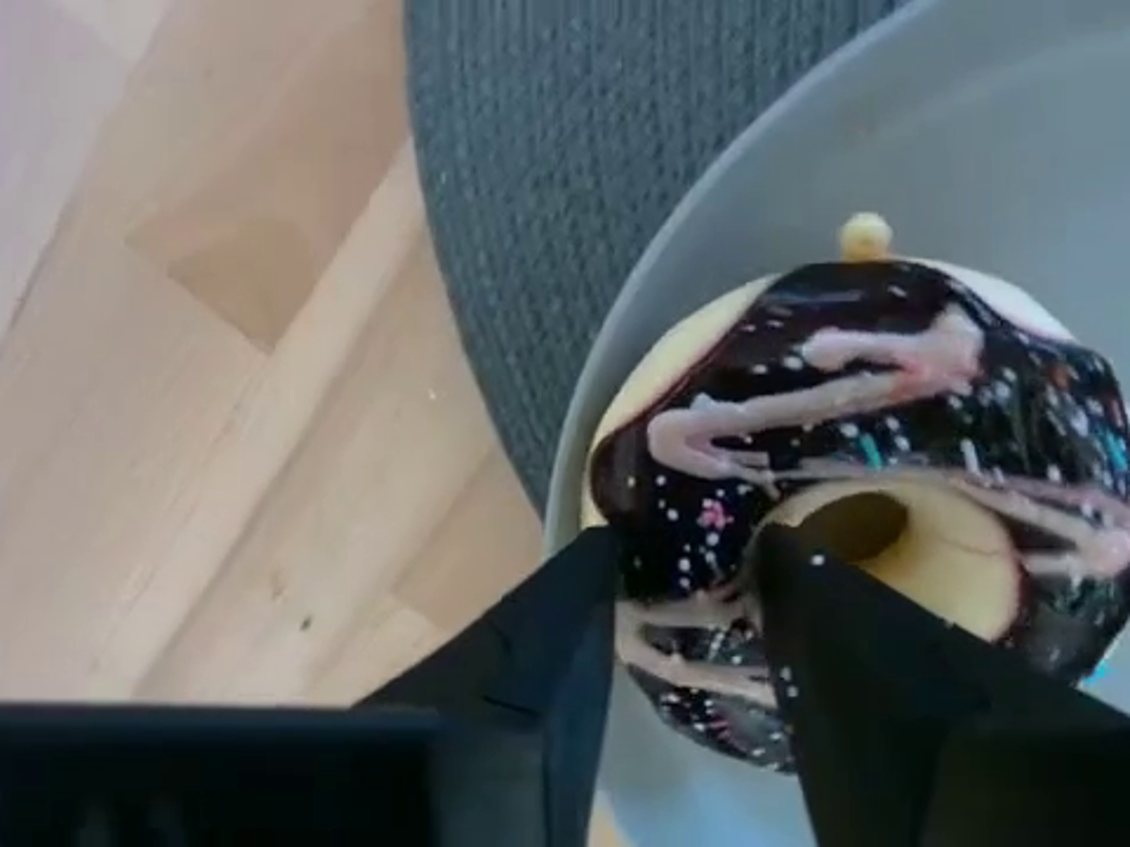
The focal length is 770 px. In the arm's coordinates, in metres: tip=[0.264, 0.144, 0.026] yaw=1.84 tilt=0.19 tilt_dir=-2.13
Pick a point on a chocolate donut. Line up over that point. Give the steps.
Chocolate donut: at (683, 554)
Where the gripper would land: (691, 565)
Error right in the picture ≈ -0.001 m
Error up in the picture ≈ 0.003 m
Picture right, in the arm's axes = (cos(yaw), sin(yaw)) = (cos(1.84), sin(1.84)) = (-0.266, 0.964)
Picture up, in the arm's axes = (-sin(yaw), cos(yaw)) = (-0.964, -0.266)
Move = error right * picture right + error up * picture up = -0.001 * (-0.266, 0.964) + 0.003 * (-0.964, -0.266) = (-0.003, -0.002) m
Goal = tip + move = (0.264, 0.144) + (-0.003, -0.002) = (0.261, 0.142) m
Distance to move = sqrt((-0.003)^2 + (-0.002)^2) = 0.004 m
Lined up to begin with (within 0.02 m)? 0.004 < 0.02, so yes
